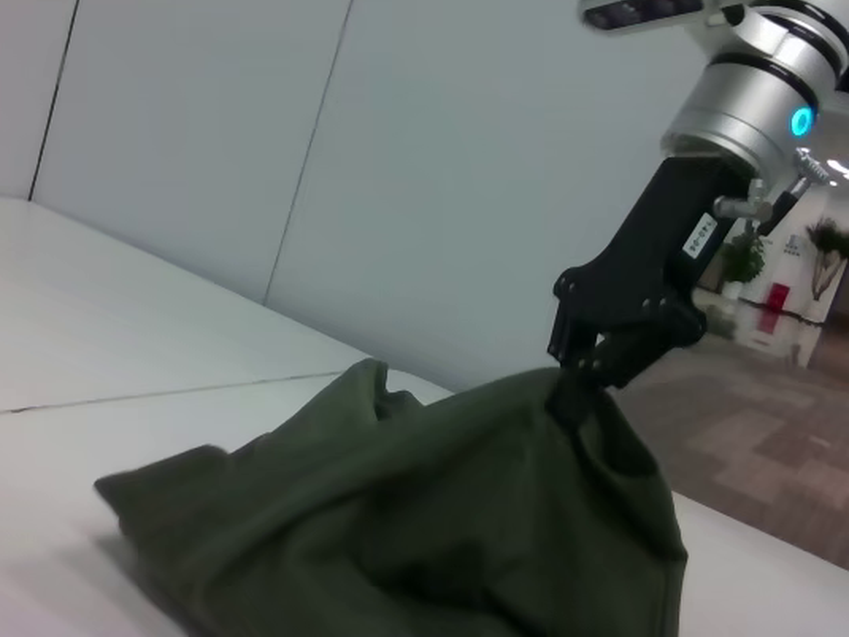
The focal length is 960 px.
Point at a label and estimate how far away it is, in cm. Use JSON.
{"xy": [695, 243], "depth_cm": 47.2}
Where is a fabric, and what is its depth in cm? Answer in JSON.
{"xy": [476, 513], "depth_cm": 45.3}
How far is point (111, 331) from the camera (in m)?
0.828
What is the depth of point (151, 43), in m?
1.199
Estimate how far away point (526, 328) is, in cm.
96.4
